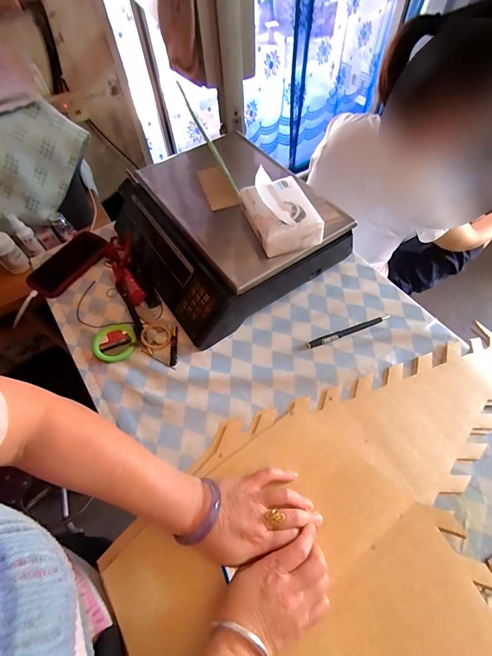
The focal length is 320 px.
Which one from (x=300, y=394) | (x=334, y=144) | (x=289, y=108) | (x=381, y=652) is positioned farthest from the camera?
(x=289, y=108)

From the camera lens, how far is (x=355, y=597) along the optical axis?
1.141 feet

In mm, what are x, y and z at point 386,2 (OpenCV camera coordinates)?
(706, -1632, 1591)

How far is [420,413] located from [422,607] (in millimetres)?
217

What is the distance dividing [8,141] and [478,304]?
1942 millimetres

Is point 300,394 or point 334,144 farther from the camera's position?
point 334,144

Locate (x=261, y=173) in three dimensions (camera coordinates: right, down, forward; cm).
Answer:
(2.4, -23.2, 47.6)

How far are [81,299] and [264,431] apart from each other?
0.41 metres

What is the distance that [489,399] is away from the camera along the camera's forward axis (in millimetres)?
455

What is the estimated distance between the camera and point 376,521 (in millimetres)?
382

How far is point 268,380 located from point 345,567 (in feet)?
0.79

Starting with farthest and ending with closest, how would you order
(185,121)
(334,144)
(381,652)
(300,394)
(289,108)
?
(289,108), (185,121), (334,144), (300,394), (381,652)

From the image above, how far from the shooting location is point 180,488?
1.188 feet

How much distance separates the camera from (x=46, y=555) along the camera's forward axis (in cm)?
18.6

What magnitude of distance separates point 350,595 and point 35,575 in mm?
330

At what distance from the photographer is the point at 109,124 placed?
1.17 meters

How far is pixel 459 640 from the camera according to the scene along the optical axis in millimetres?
317

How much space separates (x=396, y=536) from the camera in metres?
0.37

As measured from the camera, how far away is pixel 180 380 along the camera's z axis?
0.48 metres

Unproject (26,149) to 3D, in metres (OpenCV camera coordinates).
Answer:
(-0.482, -0.393, 0.698)

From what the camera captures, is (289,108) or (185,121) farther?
(289,108)

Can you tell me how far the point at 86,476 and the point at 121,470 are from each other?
3.2cm

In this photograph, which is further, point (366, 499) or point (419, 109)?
point (419, 109)
